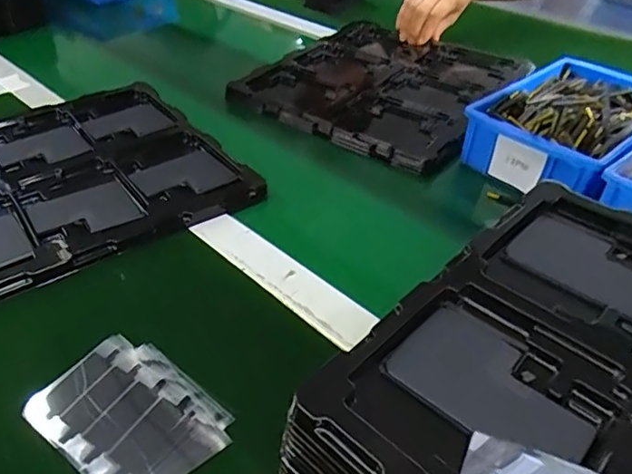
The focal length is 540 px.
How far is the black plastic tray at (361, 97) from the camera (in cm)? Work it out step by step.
Edge pixels: (226, 97), (533, 64)
True span ≈ 41.9 cm
Span in the image = √((533 - 226)² + (97 - 64)²) = 309 px
Depth = focal length × true span / span in the image = 540 × 41.9 / 309 = 73.2 cm
